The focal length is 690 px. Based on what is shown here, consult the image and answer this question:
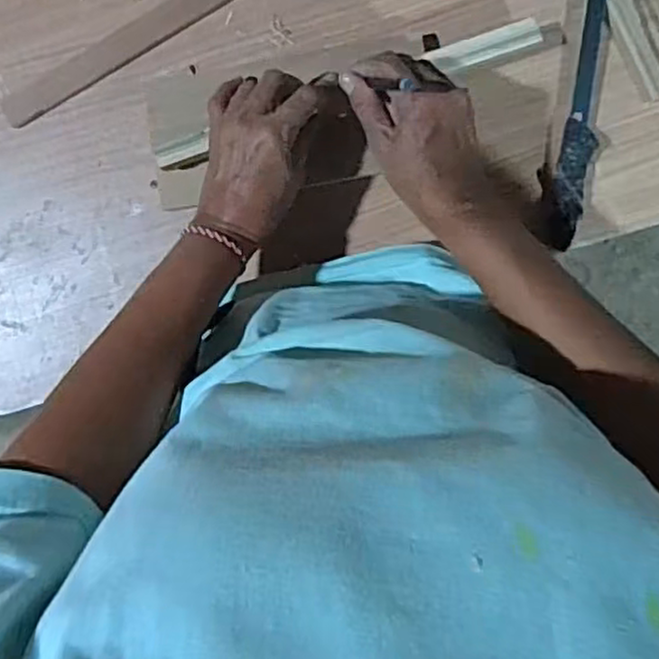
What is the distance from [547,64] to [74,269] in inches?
15.20

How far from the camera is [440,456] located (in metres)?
0.272

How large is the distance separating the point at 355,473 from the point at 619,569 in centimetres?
8.5

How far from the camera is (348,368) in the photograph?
0.323m

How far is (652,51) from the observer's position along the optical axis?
476 millimetres

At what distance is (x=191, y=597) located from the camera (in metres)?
0.230

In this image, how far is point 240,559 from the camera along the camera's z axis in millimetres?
235

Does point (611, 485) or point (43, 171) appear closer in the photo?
point (611, 485)

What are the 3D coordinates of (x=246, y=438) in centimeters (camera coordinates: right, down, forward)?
(-3.5, 3.9, 28.7)

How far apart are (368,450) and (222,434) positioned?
2.30 inches

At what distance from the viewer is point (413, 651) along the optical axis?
8.65 inches

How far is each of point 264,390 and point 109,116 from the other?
11.82 inches

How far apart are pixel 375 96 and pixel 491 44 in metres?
0.106

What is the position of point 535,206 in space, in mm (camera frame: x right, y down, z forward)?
(145, -94, 501)

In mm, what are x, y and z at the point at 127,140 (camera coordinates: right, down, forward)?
(-156, -147, 499)

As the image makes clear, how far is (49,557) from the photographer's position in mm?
287

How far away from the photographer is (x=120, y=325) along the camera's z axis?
38.6cm

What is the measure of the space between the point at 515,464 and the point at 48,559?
0.596 feet

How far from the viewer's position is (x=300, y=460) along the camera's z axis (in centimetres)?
26.9
